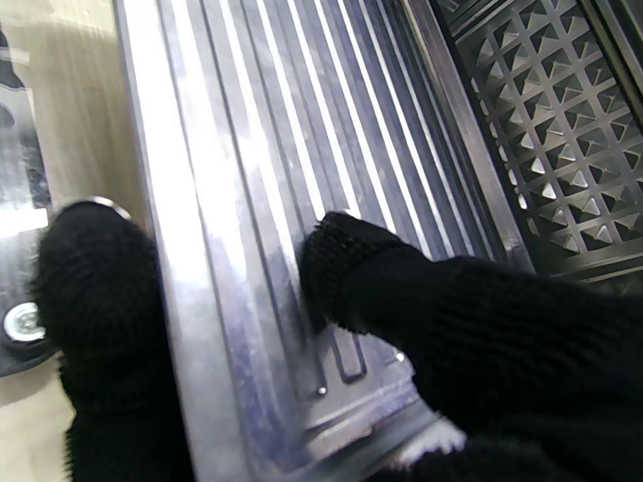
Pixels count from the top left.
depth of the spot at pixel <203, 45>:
11.7 cm.
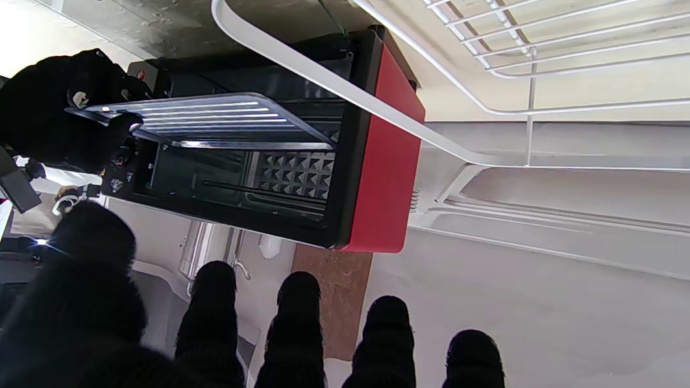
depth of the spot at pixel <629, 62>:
28.9 cm.
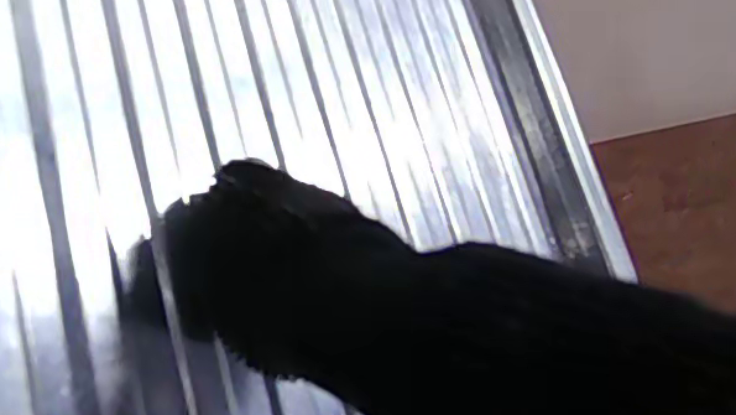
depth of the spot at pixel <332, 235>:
8.6 cm.
